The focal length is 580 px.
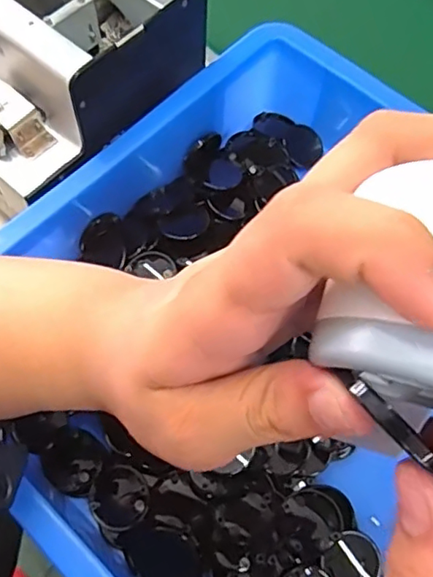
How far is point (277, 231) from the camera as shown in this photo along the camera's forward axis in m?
0.134

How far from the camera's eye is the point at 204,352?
0.166 metres

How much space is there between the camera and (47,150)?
412 mm

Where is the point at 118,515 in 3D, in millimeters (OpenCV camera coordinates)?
(-67, 152, 386)

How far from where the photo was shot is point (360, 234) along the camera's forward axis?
123 mm

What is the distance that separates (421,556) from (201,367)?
0.074 m

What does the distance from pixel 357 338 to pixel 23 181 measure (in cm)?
34.0

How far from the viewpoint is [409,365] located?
128 mm

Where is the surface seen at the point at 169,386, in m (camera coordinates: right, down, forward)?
(-0.015, 0.031, 0.179)

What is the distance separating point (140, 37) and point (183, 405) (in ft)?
0.939

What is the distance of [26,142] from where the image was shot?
0.401 m

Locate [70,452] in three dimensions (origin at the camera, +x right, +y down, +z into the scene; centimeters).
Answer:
(-9.7, 10.8, 37.7)

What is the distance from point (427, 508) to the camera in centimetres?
14.2

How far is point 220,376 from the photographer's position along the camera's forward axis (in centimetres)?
17.8

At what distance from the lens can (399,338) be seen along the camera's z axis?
129 mm
